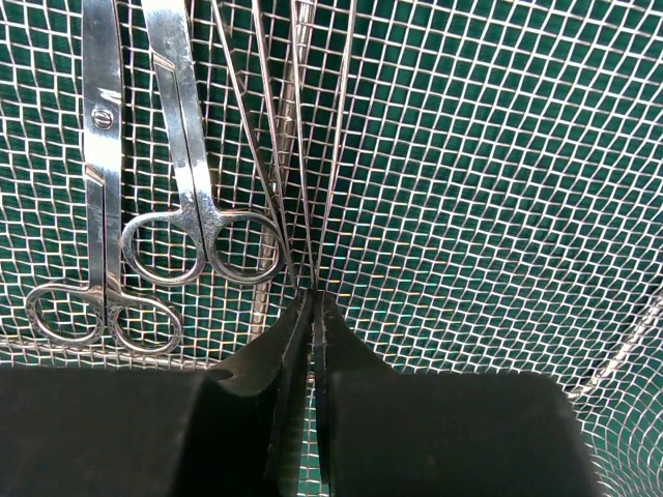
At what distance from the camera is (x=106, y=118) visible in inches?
4.47

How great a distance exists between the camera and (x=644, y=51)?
4.42 inches

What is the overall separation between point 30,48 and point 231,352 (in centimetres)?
9.6

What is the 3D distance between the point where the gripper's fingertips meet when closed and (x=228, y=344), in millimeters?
41

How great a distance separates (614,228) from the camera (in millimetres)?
141

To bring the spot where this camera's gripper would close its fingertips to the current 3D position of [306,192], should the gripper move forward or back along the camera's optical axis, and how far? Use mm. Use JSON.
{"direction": "back", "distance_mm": 21}

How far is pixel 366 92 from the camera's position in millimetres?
115

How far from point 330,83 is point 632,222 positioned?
116 mm

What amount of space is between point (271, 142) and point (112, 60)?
0.05 meters

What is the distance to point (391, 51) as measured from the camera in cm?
11.0

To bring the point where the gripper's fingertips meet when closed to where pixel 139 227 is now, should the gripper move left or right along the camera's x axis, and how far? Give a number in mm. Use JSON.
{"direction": "left", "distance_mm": 57}

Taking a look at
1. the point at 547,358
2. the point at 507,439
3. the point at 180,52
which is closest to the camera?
the point at 507,439

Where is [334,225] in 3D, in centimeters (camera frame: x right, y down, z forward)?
(0.1, -1.0, 13.6)

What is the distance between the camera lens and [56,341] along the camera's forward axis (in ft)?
0.50

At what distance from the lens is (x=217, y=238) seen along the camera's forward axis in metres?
0.14

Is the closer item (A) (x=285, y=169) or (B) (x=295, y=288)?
(A) (x=285, y=169)

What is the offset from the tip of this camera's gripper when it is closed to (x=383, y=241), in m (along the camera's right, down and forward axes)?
(0.024, -0.021, -0.009)

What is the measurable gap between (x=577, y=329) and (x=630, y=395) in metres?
0.05

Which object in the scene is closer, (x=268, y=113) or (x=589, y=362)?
(x=268, y=113)

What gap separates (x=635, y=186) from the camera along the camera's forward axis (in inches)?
5.26

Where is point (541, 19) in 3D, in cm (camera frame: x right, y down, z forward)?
(5.6, -6.3, 10.7)

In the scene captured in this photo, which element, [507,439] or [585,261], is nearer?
[507,439]

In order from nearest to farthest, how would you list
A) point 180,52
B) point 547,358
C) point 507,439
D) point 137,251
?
point 507,439, point 180,52, point 137,251, point 547,358

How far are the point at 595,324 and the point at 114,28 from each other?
7.67 inches

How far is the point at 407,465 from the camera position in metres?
0.03

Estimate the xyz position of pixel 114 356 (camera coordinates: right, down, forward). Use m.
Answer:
(-0.087, 0.041, 0.160)

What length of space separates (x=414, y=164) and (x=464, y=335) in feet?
0.26
